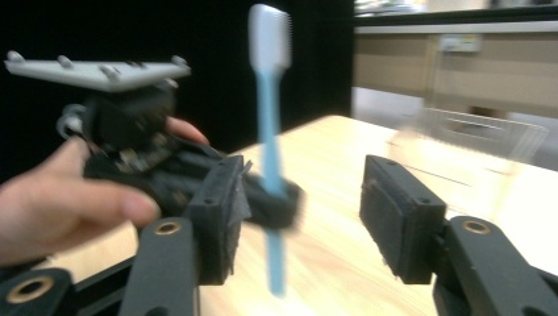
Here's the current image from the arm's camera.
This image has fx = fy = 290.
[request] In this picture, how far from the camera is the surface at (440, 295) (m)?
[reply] 0.068
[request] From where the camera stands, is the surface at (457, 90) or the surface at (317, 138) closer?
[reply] surface at (317, 138)
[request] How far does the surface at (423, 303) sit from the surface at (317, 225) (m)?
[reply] 0.130
